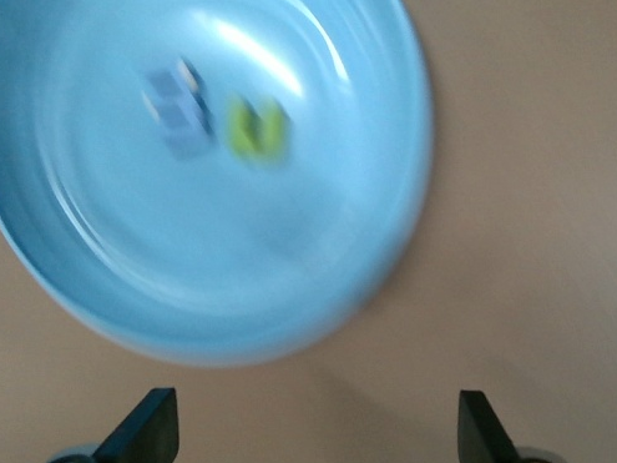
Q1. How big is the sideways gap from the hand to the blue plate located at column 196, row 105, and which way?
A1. 0.057 m to the left

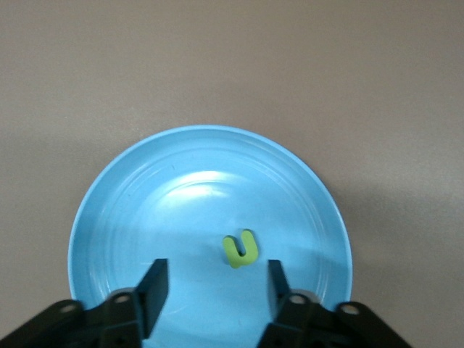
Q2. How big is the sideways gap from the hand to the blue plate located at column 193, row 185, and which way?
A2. 0.021 m to the left

